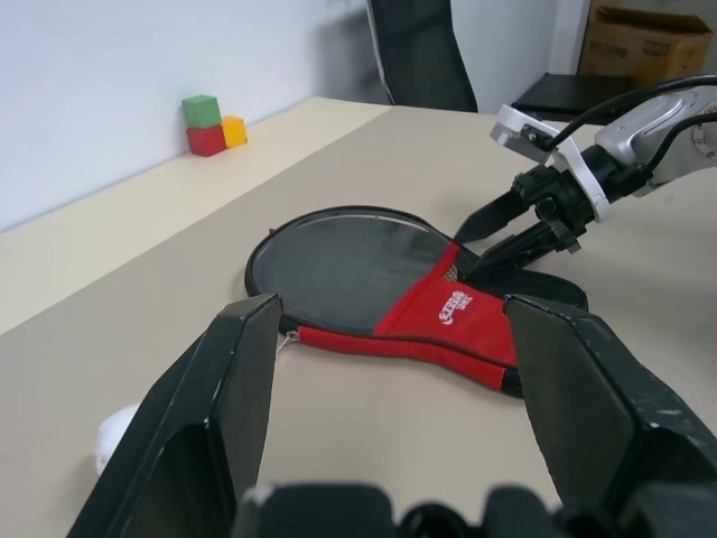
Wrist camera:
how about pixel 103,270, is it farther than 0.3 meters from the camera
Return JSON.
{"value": true}
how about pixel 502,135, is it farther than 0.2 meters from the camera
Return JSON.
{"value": true}
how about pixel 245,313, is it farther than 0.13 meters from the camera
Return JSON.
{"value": false}
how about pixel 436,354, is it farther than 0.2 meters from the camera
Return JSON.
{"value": true}
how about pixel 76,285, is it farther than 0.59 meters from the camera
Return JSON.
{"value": false}
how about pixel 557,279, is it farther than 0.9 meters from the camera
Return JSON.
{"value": false}
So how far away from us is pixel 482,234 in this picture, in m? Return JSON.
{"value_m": 0.409}
